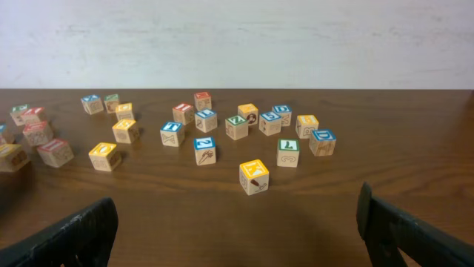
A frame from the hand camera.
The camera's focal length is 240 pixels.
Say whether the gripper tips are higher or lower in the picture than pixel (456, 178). Lower.
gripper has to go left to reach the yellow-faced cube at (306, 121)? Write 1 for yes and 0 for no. 0
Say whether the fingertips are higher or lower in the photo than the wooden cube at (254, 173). Lower.
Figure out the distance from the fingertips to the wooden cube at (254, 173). About 0.211 m.
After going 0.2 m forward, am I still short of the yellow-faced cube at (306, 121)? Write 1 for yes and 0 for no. 1
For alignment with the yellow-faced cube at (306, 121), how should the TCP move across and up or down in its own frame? Right by 0.123 m, down by 0.084 m.
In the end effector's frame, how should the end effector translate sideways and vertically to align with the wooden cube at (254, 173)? Right by 0.023 m, down by 0.103 m.
